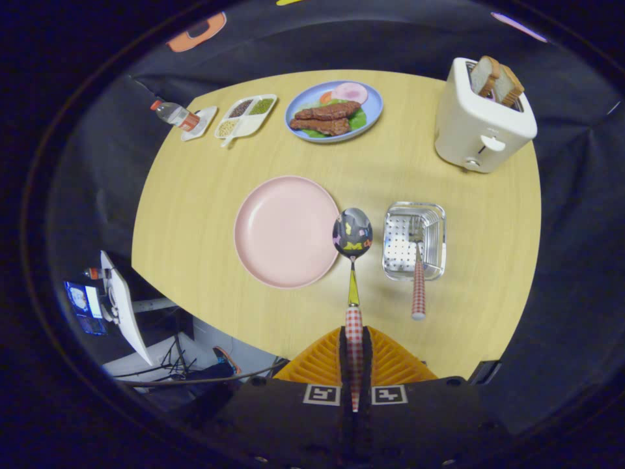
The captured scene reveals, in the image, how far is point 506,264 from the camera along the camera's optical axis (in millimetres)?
240

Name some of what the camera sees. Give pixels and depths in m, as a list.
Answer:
- worktop [209, 215]: 0.431 m
- spoon [353, 234]: 0.187 m

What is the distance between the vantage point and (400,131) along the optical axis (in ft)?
1.069

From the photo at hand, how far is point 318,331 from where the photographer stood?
33.4 cm

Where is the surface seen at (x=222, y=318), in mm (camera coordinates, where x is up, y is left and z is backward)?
(-210, 215, -405)

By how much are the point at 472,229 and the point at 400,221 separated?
0.132 m

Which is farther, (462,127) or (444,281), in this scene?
(444,281)

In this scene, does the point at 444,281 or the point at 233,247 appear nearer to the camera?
the point at 444,281

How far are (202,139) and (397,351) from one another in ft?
2.190

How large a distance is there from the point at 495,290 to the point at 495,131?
29.6 cm

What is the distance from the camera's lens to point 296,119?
0.365 metres

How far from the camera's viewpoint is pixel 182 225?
1.510 ft

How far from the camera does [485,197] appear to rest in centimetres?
26.6

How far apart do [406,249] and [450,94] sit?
0.946 ft

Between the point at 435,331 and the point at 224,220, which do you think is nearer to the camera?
the point at 435,331

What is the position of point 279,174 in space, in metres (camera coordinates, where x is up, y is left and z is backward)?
(0.131, 0.068, -0.387)

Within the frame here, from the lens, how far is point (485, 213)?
0.866 feet

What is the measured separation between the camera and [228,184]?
42.4 cm
